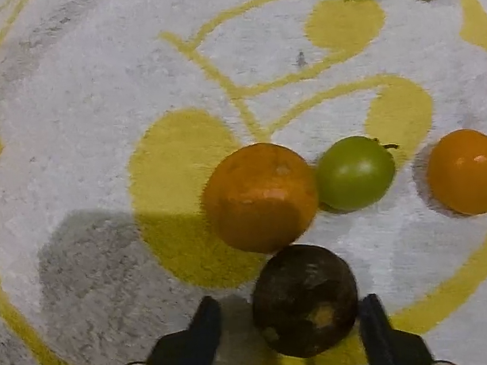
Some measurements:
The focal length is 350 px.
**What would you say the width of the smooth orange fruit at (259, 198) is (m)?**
0.038

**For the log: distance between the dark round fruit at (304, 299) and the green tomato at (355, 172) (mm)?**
50

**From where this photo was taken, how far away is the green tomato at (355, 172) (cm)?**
12.8

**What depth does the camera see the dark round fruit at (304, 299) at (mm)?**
110

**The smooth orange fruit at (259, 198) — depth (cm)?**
10.9

